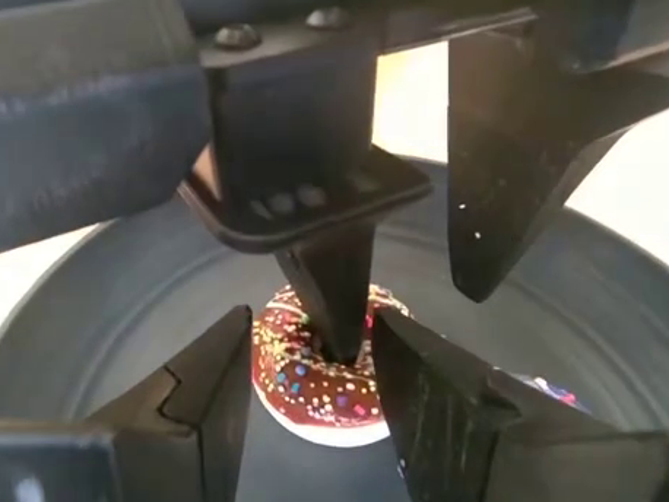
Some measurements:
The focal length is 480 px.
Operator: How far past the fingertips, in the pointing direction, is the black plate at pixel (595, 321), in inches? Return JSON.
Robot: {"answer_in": 1.0}
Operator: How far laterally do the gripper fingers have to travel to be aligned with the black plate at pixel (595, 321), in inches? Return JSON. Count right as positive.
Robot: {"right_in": 3.3}
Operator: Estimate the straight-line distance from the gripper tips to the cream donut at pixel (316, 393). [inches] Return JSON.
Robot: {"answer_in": 0.7}
